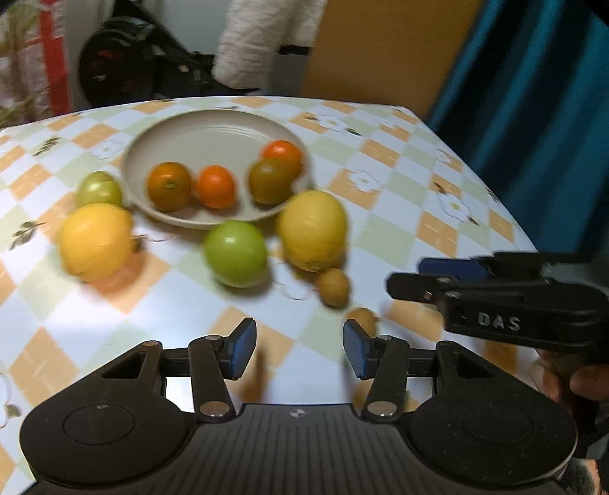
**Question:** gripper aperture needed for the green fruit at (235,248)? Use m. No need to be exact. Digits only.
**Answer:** 0.04

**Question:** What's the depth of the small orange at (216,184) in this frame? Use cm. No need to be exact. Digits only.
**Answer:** 23

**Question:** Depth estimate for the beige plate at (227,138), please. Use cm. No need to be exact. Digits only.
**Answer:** 31

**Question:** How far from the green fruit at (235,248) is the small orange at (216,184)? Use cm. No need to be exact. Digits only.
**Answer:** 7

